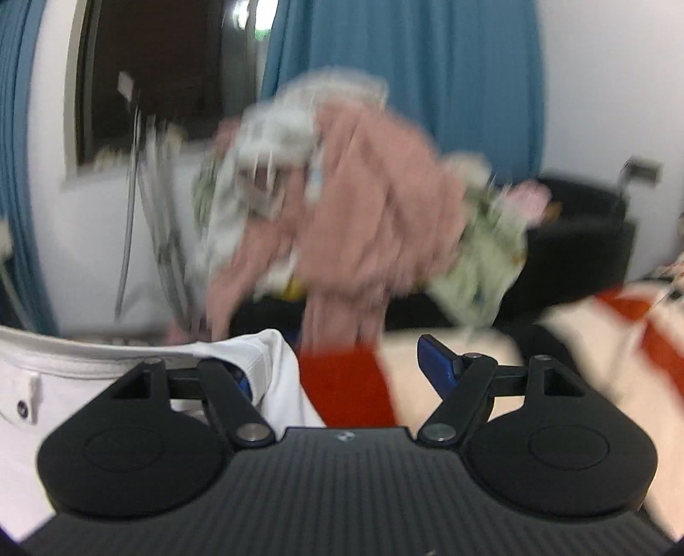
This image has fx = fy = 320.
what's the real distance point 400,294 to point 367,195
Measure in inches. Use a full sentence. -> The direct distance between point 400,294 and point 367,195 works out to 10.6 inches.
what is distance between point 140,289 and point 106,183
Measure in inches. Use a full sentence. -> distance from point 140,289 to point 106,183 is roughly 19.7 inches
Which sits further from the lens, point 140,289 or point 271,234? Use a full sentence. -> Checking point 271,234 against point 140,289, the farther from the camera turns out to be point 140,289.
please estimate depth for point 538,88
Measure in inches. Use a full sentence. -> From the viewpoint of this photo, point 538,88 is 50.7 inches away.
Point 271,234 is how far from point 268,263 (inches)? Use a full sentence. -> Between point 268,263 and point 271,234, the distance is 3.1 inches.
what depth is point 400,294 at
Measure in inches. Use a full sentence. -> Point 400,294 has a depth from the camera of 32.3 inches.
